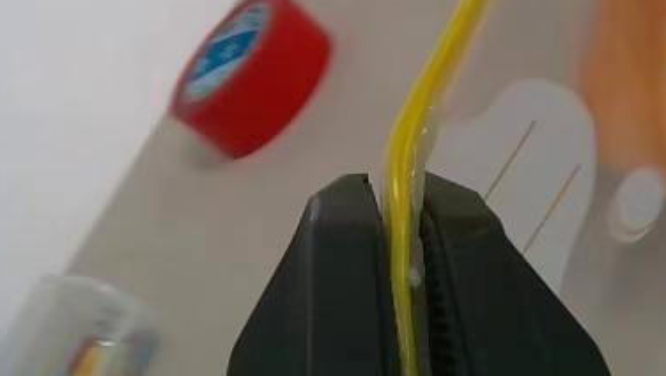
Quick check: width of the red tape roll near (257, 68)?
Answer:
9.7cm
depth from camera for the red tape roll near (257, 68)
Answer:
40.3cm
